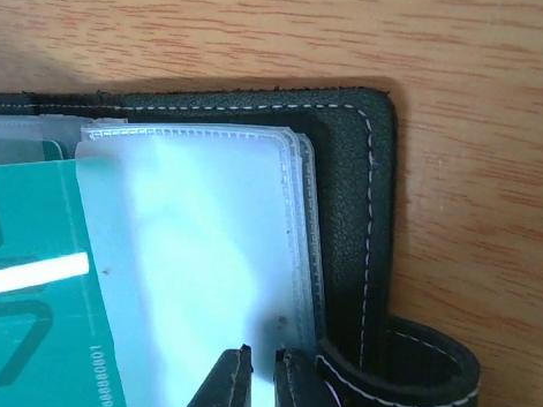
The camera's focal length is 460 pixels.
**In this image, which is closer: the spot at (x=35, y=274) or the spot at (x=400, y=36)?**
the spot at (x=400, y=36)

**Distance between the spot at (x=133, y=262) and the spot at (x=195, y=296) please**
approximately 0.7 inches

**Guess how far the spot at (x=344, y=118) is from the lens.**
approximately 3.0 inches

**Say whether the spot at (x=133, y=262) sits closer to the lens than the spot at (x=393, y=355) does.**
no

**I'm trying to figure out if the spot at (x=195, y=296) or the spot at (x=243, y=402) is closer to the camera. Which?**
the spot at (x=243, y=402)

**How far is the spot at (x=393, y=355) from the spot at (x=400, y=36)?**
approximately 2.1 inches

